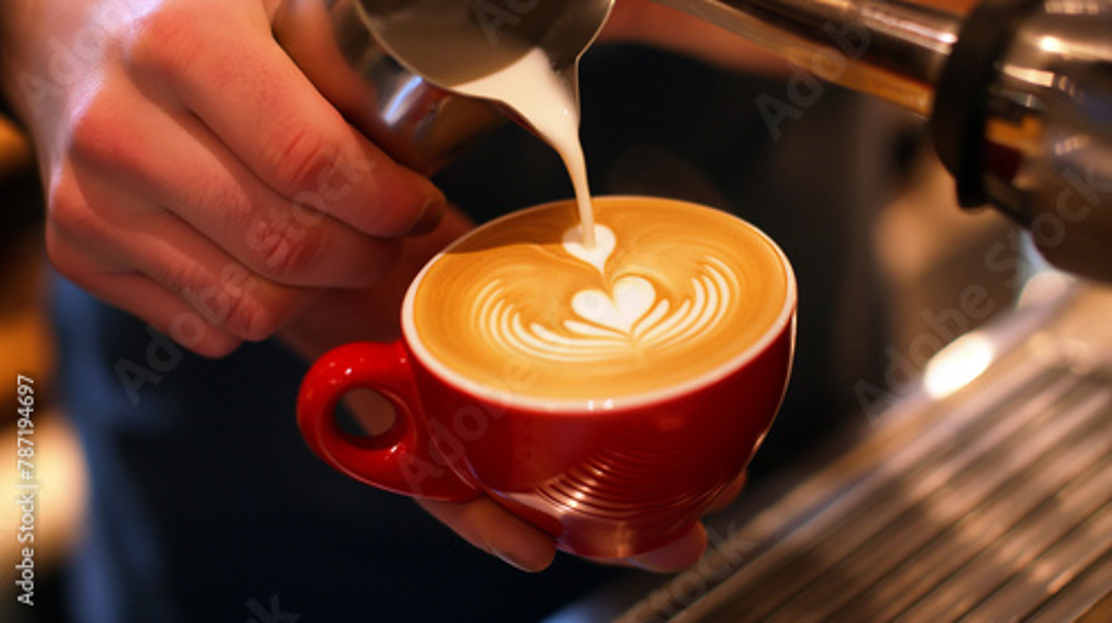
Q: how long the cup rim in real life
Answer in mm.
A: 98 mm
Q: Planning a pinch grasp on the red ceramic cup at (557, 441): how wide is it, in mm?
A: 85 mm
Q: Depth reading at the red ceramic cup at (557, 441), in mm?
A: 358 mm
